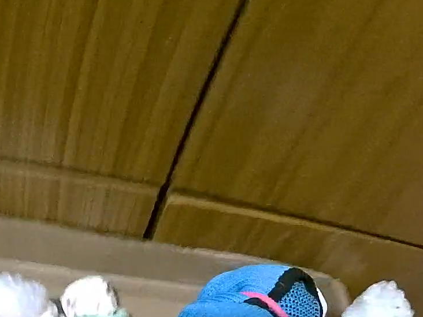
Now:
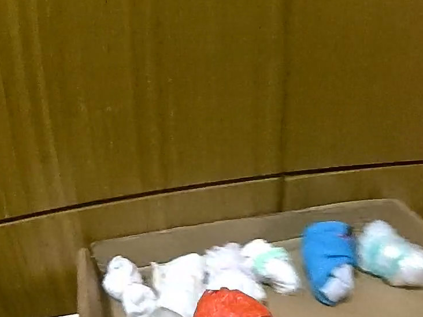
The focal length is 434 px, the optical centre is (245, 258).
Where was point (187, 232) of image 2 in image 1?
out of view
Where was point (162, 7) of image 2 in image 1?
out of view
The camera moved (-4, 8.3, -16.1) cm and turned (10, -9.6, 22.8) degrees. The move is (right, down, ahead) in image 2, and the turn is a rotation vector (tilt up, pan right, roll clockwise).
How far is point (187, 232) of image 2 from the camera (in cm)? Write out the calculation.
Same point in image 1: out of view, so can't triangulate
Estimated depth: about 35.3 cm
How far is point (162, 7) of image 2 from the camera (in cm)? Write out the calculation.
Same point in image 1: out of view, so can't triangulate
Estimated depth: about 24.6 cm
